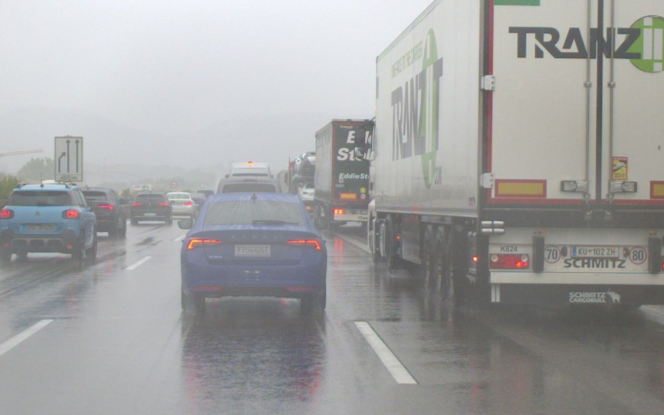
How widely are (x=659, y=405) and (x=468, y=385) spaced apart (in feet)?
20.3

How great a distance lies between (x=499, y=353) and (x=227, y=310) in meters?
3.27

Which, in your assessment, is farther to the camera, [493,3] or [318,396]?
[318,396]

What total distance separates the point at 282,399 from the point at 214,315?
48.8 inches

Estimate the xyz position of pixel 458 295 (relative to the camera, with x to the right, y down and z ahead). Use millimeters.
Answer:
(1349, 936, 18188)

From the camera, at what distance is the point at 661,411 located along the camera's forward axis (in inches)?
463

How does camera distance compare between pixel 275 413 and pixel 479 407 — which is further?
pixel 275 413

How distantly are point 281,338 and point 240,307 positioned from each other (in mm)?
581

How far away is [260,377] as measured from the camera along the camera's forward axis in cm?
1939

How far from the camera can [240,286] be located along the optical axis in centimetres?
1925

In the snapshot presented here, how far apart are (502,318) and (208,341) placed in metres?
3.48

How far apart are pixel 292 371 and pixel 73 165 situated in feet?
188

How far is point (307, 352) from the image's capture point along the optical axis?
19.3 metres

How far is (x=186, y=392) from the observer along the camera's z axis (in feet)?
63.2

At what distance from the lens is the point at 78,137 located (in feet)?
247

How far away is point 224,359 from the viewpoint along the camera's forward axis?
1935 cm

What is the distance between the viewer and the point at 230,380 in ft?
63.3

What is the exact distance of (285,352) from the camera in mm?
19302

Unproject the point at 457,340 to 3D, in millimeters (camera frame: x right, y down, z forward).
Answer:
(1343, 1411, 18163)

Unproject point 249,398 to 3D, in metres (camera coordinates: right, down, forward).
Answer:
(-0.94, 2.17, 19.27)

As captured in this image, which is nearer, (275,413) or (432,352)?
(432,352)
